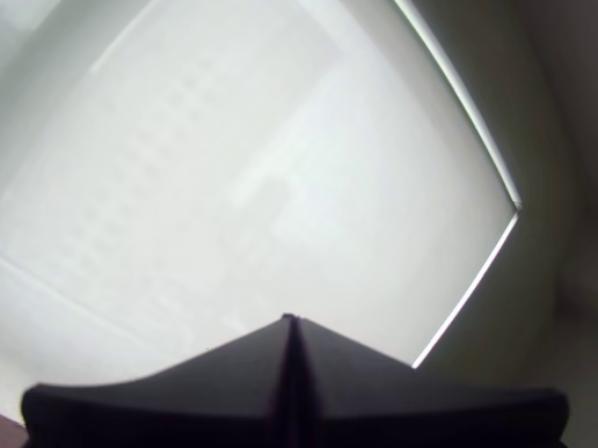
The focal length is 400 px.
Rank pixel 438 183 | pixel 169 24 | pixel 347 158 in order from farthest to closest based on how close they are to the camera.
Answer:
pixel 438 183 > pixel 347 158 > pixel 169 24

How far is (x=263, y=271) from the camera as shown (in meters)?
0.885

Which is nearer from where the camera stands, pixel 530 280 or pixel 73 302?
pixel 73 302

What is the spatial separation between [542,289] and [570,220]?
342 millimetres

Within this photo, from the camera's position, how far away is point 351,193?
93.9 centimetres

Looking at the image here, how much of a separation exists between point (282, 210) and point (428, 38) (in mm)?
561

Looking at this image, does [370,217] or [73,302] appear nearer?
[73,302]

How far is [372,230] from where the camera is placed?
39.62 inches

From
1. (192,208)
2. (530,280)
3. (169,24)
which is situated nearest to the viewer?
(169,24)

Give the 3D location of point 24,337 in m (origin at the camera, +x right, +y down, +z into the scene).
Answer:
(-0.552, 0.230, 0.647)

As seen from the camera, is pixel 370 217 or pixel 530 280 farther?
pixel 530 280

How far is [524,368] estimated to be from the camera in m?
1.715

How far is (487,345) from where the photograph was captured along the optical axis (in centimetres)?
146.1

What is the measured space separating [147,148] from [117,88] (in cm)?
12.6

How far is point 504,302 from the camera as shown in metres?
1.418

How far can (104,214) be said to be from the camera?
0.679 m

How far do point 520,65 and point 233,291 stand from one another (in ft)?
3.584

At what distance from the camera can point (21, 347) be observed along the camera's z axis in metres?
0.647

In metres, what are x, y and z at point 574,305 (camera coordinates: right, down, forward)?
(1.374, 0.402, 1.624)

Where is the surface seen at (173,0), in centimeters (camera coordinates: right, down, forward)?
(-22.6, -40.6, 61.9)

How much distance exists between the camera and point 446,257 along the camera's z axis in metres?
1.188

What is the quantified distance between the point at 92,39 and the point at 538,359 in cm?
218.2

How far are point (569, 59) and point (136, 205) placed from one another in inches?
51.56
